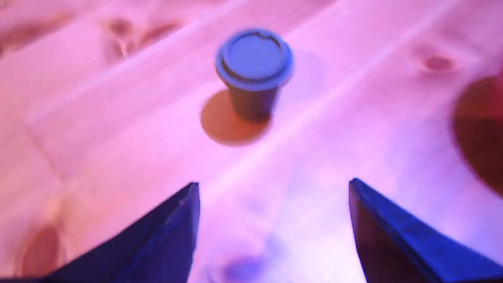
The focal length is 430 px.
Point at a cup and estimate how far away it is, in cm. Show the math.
Location: (255, 58)
Edge pixels: (233, 105), (271, 32)
Size in the image = √((271 - 233)² + (105 - 32)²) = 82 px
Actual size ≈ 4.1 cm
Distance from the camera = focal length × actual size / size in the image = 430 × 4.1 / 82 = 21.5 cm
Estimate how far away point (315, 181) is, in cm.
20.6
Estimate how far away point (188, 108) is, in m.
0.230
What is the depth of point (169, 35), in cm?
26.1
